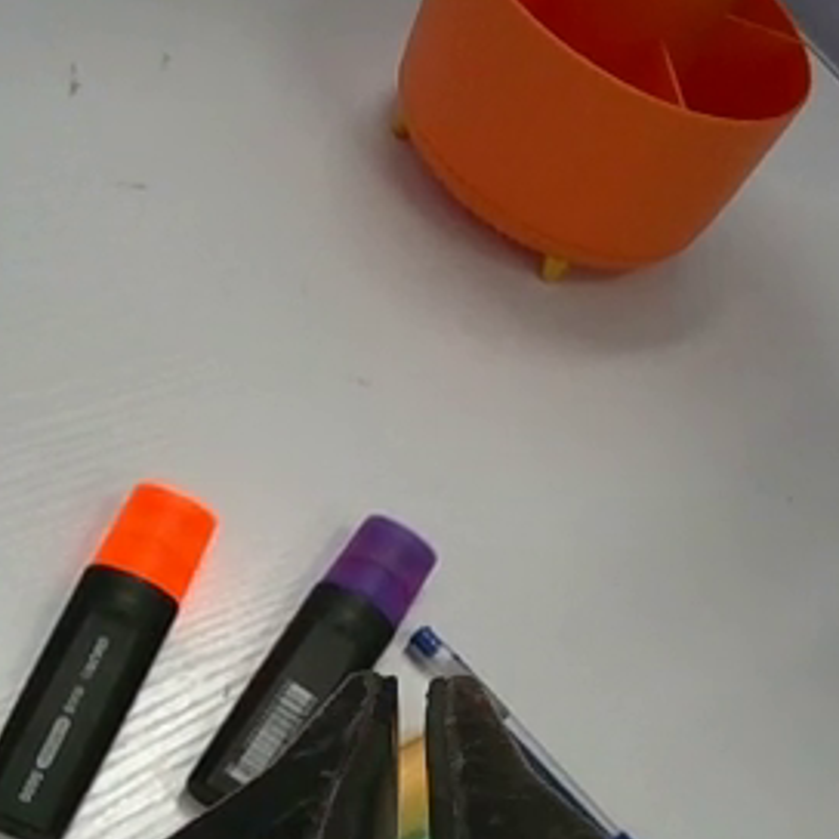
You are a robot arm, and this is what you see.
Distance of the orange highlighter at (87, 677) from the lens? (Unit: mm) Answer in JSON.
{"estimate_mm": 304}
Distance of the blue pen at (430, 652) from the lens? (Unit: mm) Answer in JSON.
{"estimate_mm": 362}
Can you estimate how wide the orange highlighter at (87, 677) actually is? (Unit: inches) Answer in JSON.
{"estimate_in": 1.0}
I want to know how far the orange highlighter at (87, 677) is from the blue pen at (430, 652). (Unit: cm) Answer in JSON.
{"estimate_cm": 10.3}
